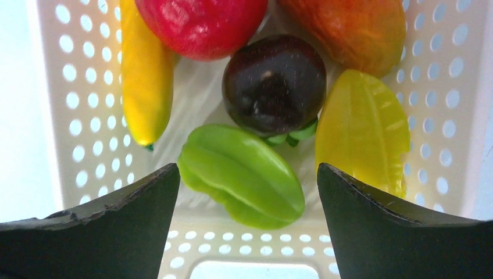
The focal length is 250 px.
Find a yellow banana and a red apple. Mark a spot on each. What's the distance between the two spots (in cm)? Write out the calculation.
Yellow banana: pixel (147, 59), depth ≈ 15.7 cm
Red apple: pixel (204, 28), depth ≈ 12.8 cm
Gap in the image plane ≈ 4.1 cm
Depth gap = 15.7 - 12.8 = 2.9 cm
Straight-line distance = sqrt(gap in the image plane^2 + depth gap^2) = sqrt(4.1^2 + 2.9^2) = 5.0 cm
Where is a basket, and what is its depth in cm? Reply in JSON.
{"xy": [440, 79], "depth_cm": 14.0}
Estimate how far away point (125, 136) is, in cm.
16.5
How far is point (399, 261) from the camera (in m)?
0.069
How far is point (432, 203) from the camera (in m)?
0.153
